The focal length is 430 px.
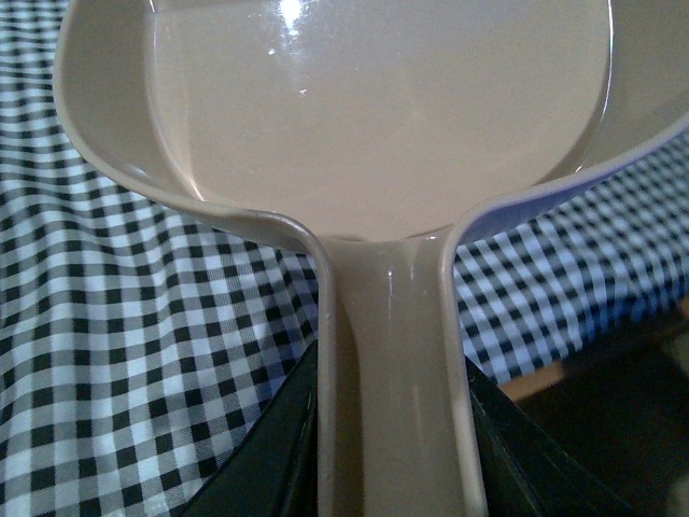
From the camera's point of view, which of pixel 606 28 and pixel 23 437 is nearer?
pixel 606 28

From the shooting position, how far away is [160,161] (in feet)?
0.563

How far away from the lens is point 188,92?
0.185 m

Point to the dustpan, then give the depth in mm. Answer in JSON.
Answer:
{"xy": [377, 120], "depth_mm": 174}

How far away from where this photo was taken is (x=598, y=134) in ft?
0.531

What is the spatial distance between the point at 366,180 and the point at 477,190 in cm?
4.2

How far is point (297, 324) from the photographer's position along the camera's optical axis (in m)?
0.286

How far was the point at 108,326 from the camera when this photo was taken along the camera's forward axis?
267 mm

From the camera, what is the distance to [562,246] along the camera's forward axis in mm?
363

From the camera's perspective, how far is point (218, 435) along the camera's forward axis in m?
0.241

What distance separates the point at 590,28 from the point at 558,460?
177 mm

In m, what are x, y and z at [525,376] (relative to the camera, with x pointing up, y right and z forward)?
(-0.084, 0.137, 0.322)

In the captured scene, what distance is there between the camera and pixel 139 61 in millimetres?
184

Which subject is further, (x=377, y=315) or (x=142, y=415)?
(x=142, y=415)

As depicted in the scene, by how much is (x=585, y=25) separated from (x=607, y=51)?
1.4cm

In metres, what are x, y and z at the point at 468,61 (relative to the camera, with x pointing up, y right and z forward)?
(0.083, 0.051, 0.176)

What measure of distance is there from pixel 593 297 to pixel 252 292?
10.63 inches

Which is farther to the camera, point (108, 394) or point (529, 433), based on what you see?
point (108, 394)
